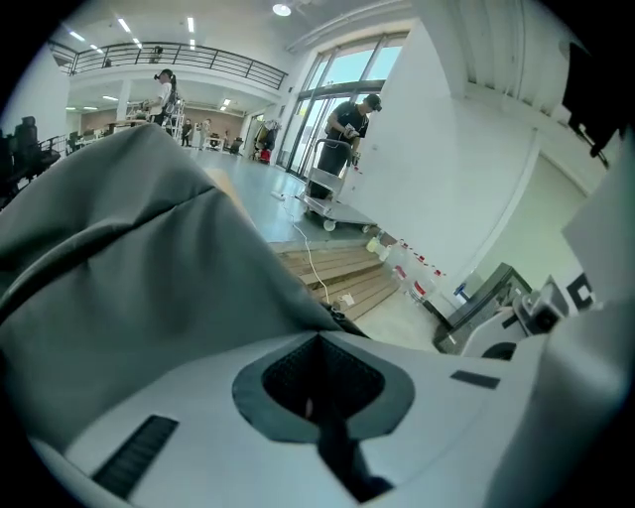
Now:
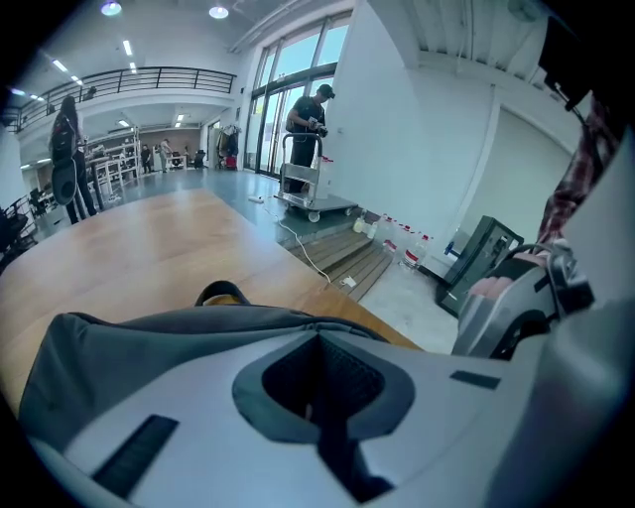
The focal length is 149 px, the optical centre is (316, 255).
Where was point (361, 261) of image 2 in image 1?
[366, 281]
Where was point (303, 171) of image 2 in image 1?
[328, 177]
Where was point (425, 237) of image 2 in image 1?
[437, 272]
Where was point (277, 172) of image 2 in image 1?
[306, 175]
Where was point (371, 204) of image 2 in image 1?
[390, 227]
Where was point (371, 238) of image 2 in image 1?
[382, 261]
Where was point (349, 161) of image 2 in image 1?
[378, 179]
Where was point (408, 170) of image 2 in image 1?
[435, 199]
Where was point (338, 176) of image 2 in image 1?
[364, 191]
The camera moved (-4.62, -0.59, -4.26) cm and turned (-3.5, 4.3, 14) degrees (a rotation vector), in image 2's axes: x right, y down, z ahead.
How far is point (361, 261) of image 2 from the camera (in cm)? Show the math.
Match in image 1: (366, 281)
Lens distortion: small
Corrected for the turn = (366, 281) rotated by (3.5, -4.3, -14) degrees = (357, 260)
Disparity in x = 357 - 361 = -4 px, too small to triangulate
Depth: about 156.1 cm
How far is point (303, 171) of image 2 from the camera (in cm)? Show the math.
Match in image 1: (328, 177)
Lens distortion: too large to triangulate
Depth: about 135.6 cm
